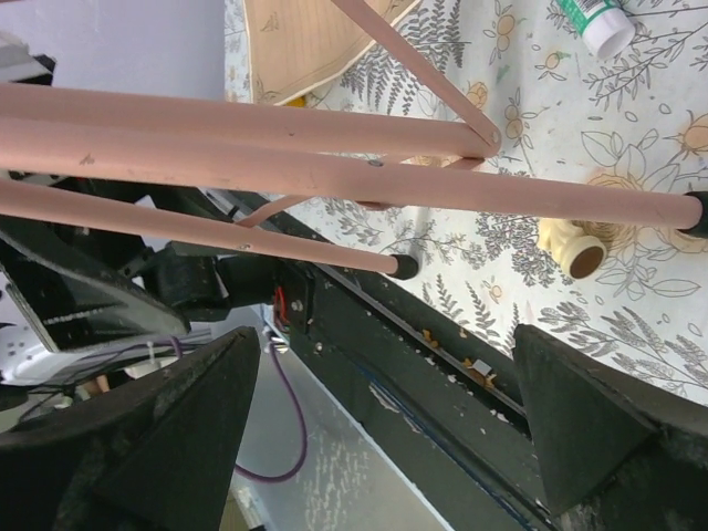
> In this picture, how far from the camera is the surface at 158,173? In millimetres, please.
I'd estimate 134 millimetres.
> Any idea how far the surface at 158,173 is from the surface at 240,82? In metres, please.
Looks like 0.57 metres.
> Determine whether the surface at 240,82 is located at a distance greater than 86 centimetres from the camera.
Nope
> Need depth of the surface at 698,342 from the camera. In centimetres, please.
Roughly 21 centimetres from the viewpoint.
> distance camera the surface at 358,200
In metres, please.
Roughly 0.15 metres from the viewpoint.
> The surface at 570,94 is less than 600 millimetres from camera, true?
Yep
